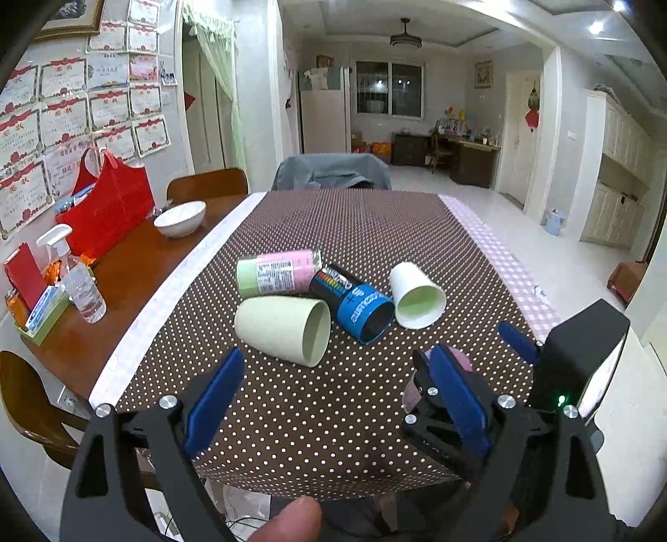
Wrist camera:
Question: Compared with the spot at x=312, y=94, is the spot at x=194, y=397 closer to the camera?
Answer: yes

Question: What's the camera depth reading for the spot at x=413, y=396?
Answer: 0.228 m

Question: For this image, determine the depth of the spot at x=351, y=408.
Answer: 0.251 m

Question: Tell me which of the spot at x=317, y=476 and the spot at x=428, y=183 is more distant from the lens.
Answer: the spot at x=428, y=183

Question: Looking at this photo, what's the depth of the spot at x=300, y=234?
Answer: 0.574 m

